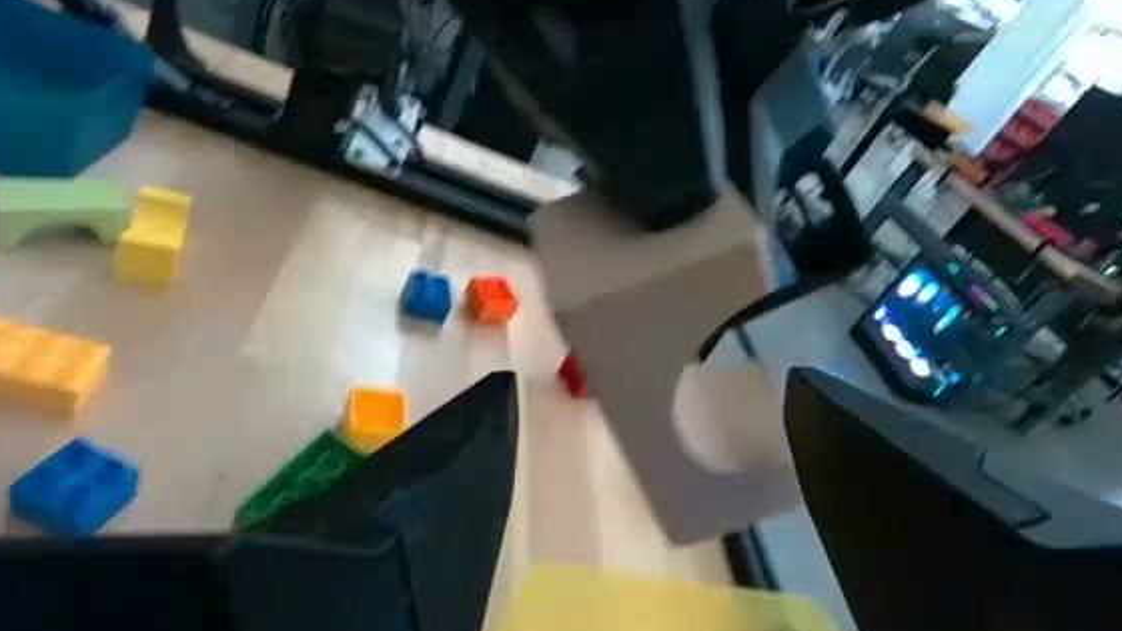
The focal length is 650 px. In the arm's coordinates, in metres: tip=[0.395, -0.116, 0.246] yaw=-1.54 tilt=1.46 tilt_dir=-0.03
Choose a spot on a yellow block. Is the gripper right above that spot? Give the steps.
Yellow block: at (37, 367)
Where the gripper would land: (649, 412)
Error right in the picture ≈ -0.191 m
Error up in the picture ≈ 0.167 m
Picture right, in the arm's axes = (cos(yaw), sin(yaw)) = (cos(-1.54), sin(-1.54)) = (0.031, -1.000)
Picture up, in the arm's axes = (-sin(yaw), cos(yaw)) = (1.000, 0.031)
Move = error right × picture right + error up × picture up = -0.191 × (0.031, -1.000) + 0.167 × (1.000, 0.031) = (0.161, 0.196) m
Target = tip + move = (0.395, -0.116) + (0.161, 0.196) = (0.556, 0.080) m
Length of the move = √(0.161² + 0.196²) = 0.254 m
Lined up (within 0.02 m)? 0.254 ≥ 0.02, so no
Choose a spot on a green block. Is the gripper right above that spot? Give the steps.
Green block: at (37, 203)
Where the gripper would land: (649, 412)
Error right in the picture ≈ -0.261 m
Error up in the picture ≈ 0.264 m
Picture right, in the arm's axes = (cos(yaw), sin(yaw)) = (cos(-1.54), sin(-1.54)) = (0.031, -1.000)
Picture up, in the arm's axes = (-sin(yaw), cos(yaw)) = (1.000, 0.031)
Move = error right × picture right + error up × picture up = -0.261 × (0.031, -1.000) + 0.264 × (1.000, 0.031) = (0.256, 0.269) m
Target = tip + move = (0.395, -0.116) + (0.256, 0.269) = (0.651, 0.153) m
Length of the move = √(0.256² + 0.269²) = 0.371 m
Lined up (within 0.02 m)? 0.371 ≥ 0.02, so no
